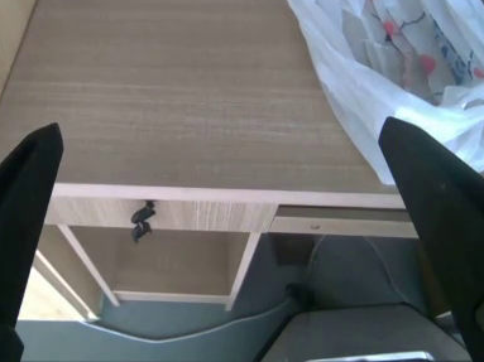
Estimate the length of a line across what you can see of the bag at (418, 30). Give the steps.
Physical size ~ 18.1 cm
Edges: (321, 80), (479, 0)
Size in the image = sqrt((479 - 321)**2 + (80 - 0)**2) = 177 px
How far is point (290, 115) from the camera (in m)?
0.46
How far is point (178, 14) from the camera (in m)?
0.56
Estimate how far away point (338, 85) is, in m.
0.43
